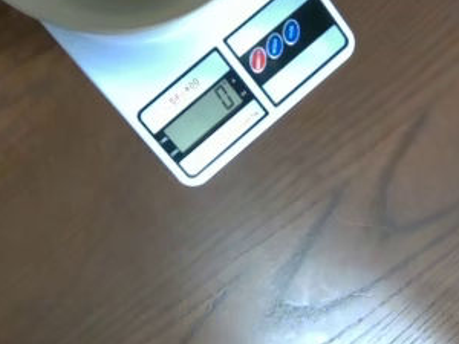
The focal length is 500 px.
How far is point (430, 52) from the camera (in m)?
0.354
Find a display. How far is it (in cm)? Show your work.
Location: (219, 101)
Endpoints: (173, 141), (235, 89)
Size in pixels = sqrt((235 - 173)**2 + (141 - 89)**2) = 81 px
Actual size ~ 5.2 cm
Depth = focal length * actual size / size in pixels = 500 * 5.2 / 81 = 32.1 cm
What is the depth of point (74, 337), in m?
0.334
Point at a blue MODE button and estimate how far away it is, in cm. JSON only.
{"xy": [291, 29], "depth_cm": 32.4}
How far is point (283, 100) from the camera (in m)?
0.329
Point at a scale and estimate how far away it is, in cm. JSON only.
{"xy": [202, 77], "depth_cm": 31.7}
